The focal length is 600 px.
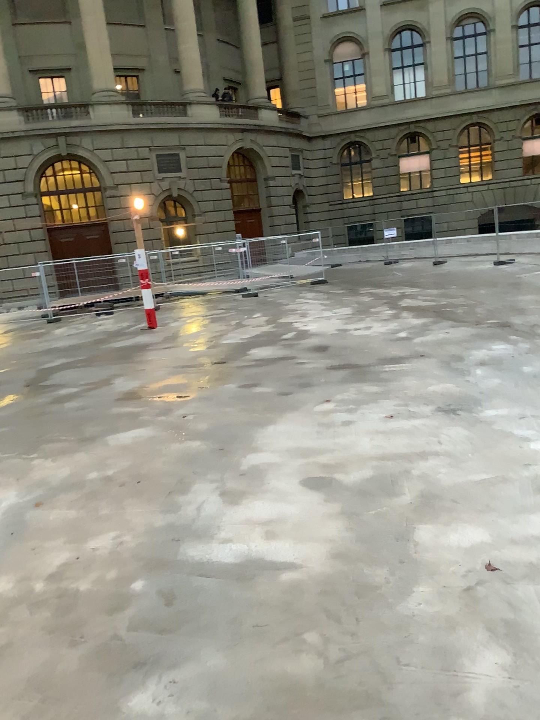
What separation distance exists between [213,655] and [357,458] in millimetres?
2185

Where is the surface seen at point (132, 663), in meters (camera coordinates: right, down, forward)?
(-0.63, 1.44, 2.76)

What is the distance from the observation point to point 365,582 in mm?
3127

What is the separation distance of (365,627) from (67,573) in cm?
182

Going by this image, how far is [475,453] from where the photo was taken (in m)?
4.44

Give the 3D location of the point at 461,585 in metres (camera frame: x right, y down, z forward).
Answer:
(0.97, 1.17, 2.99)

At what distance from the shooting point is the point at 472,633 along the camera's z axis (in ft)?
8.79

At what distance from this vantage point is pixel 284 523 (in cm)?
383

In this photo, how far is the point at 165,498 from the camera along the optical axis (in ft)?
14.4

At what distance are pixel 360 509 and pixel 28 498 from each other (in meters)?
2.58

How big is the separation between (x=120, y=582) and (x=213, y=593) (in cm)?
59

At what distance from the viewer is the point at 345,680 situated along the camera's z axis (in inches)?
98.5

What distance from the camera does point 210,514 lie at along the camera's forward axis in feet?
13.3

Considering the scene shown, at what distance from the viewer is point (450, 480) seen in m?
4.07

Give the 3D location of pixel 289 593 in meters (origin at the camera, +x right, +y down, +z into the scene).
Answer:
(0.11, 1.26, 3.12)

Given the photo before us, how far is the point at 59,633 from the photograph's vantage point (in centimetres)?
304
